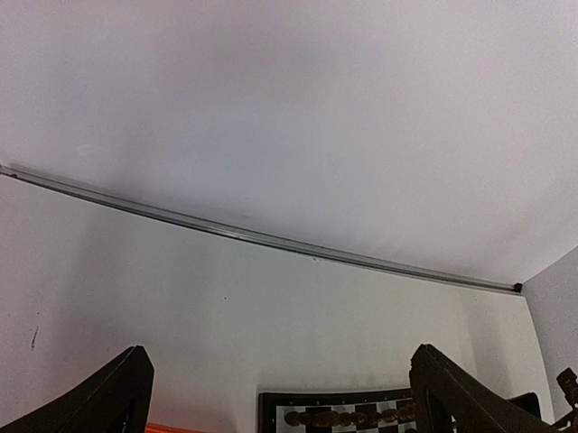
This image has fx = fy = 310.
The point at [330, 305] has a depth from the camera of 393 millimetres.
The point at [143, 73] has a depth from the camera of 254 millimetres.
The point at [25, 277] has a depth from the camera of 255 millimetres.
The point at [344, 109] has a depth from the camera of 291 millimetres.
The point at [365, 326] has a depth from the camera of 390 millimetres.
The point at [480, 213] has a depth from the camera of 414 millimetres.
